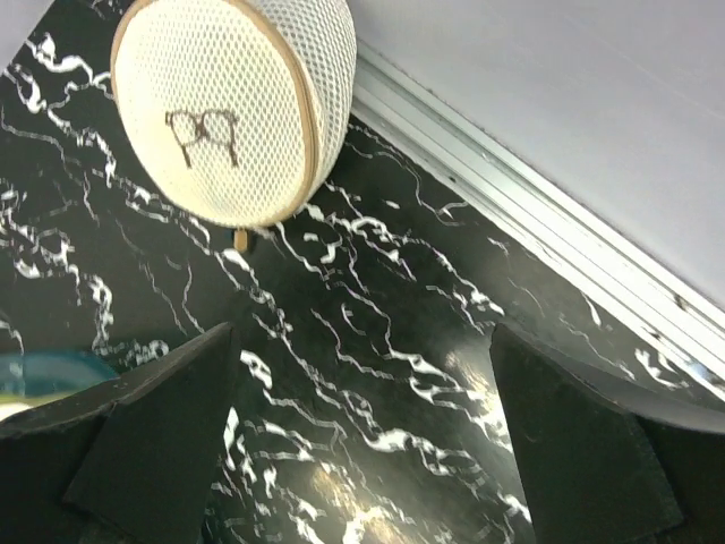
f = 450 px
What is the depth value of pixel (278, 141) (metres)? 0.281 m
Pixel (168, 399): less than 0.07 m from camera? no
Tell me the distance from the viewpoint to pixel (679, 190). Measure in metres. 0.315 m
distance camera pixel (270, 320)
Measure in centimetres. 35.4 cm
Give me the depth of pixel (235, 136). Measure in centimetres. 28.8 cm
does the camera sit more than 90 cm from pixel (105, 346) no
